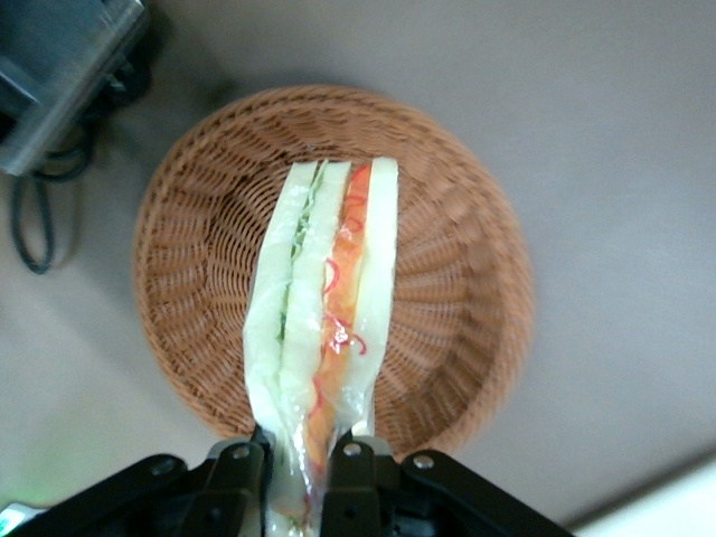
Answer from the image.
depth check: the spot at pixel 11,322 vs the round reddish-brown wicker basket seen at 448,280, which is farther the spot at pixel 11,322
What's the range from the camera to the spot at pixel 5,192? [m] Estimated at 0.402 metres.
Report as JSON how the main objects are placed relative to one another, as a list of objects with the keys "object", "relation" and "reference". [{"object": "wrapped sandwich", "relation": "between", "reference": "gripper jaws"}, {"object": "wicker basket", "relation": "under", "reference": "wrapped sandwich"}, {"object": "wicker basket", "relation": "on", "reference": "pale grey surface"}, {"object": "dark cable", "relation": "next to", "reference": "grey metallic object"}]
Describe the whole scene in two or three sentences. A black gripper holds a sandwich in clear wrapping, with white bread and green, orange and red filling, over a round brown wicker basket. The basket sits on a plain pale grey surface. A grey metallic object with a dark cable is in the upper left corner.
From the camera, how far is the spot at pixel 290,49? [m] Roughly 0.318 metres from the viewpoint.
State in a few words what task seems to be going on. Moving a wrapped sandwich into or out of a basket.
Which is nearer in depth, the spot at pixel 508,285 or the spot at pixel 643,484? Should be the spot at pixel 508,285.
